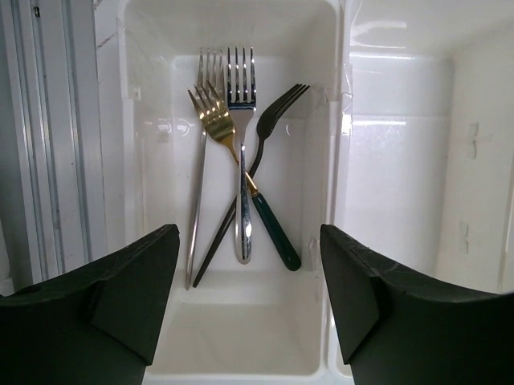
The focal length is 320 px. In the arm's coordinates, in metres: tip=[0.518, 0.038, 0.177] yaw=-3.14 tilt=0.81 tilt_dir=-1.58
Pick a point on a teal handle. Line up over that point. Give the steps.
Teal handle: at (287, 254)
Spot straight below the gripper: (251, 202)
Offset right in the picture ≈ 0.033 m
Offset up in the picture ≈ -0.049 m
Picture right, in the arm's axes = (cos(yaw), sin(yaw)) = (cos(-3.14), sin(-3.14)) = (-1.000, -0.002)
Picture up, in the arm's axes = (-sin(yaw), cos(yaw)) = (0.002, -1.000)
Move = offset right * picture right + offset up * picture up = 0.033 * (-1.000, -0.002) + (-0.049) * (0.002, -1.000) = (-0.033, 0.049) m
New position = tip + move = (0.518, 0.038) + (-0.033, 0.049) = (0.485, 0.087) m
Distance to move = sqrt((-0.033)^2 + 0.049^2) = 0.059 m
Lined up to begin with (within 0.02 m)? 0.059 >= 0.02, so no
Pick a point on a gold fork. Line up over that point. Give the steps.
Gold fork: at (213, 114)
Spot straight below the gripper: (251, 202)
Offset right in the picture ≈ -0.034 m
Offset up in the picture ≈ 0.080 m
Picture right, in the arm's axes = (cos(yaw), sin(yaw)) = (cos(-3.14), sin(-3.14)) = (-1.000, -0.002)
Picture up, in the arm's axes = (-sin(yaw), cos(yaw)) = (0.002, -1.000)
Move = offset right * picture right + offset up * picture up = -0.034 * (-1.000, -0.002) + 0.080 * (0.002, -1.000) = (0.034, -0.080) m
New position = tip + move = (0.518, 0.038) + (0.034, -0.080) = (0.552, -0.042) m
Distance to move = sqrt(0.034^2 + (-0.080)^2) = 0.087 m
Lined up to begin with (within 0.02 m)? 0.087 >= 0.02, so no
